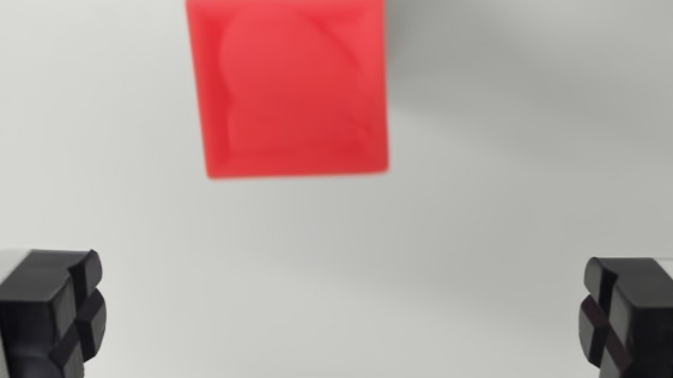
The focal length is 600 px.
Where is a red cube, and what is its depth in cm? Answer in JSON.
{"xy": [289, 55], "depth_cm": 17.1}
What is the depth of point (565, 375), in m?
0.324
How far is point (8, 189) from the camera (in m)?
0.299
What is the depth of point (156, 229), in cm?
30.3
